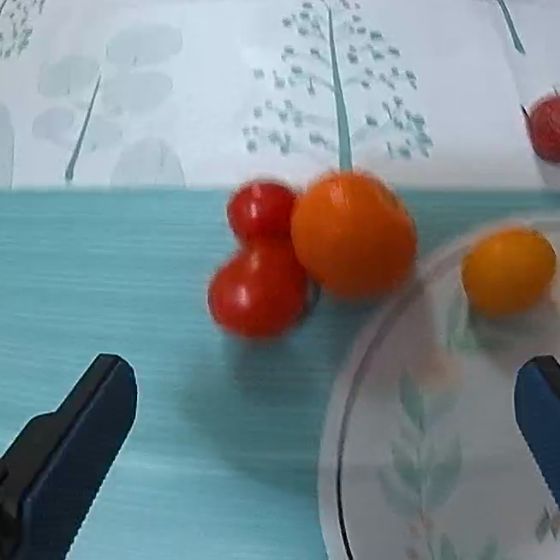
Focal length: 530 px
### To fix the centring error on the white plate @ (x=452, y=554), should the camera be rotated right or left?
right

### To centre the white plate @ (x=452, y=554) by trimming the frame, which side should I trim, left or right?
left

